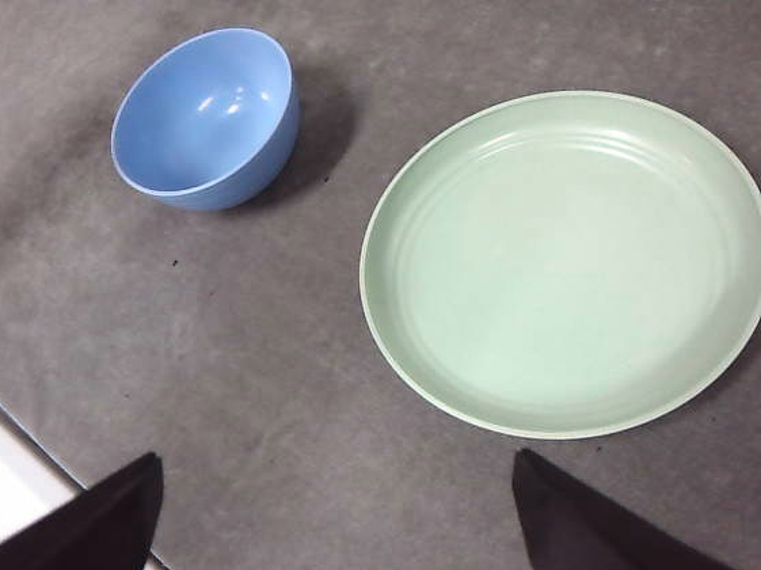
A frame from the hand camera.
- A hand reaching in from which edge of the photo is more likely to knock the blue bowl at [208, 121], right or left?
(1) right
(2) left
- (2) left
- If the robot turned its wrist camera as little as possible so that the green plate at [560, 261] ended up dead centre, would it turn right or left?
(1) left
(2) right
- (2) right
